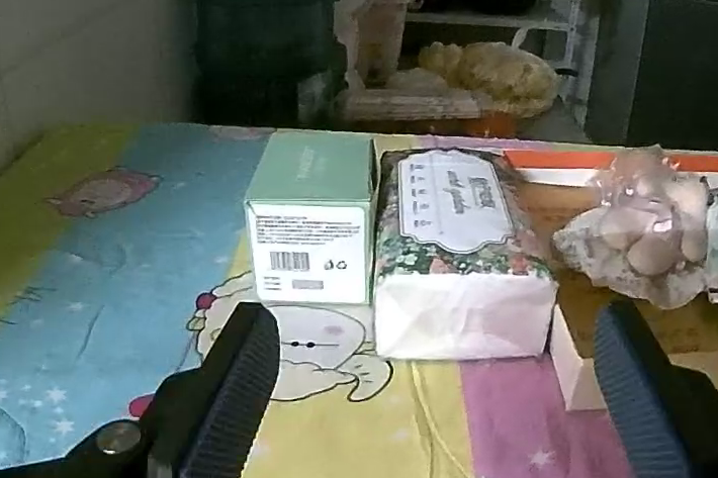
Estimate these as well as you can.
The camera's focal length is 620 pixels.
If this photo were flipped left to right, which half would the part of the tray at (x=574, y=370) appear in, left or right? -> left
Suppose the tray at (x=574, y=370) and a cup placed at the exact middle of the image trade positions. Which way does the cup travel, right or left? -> right
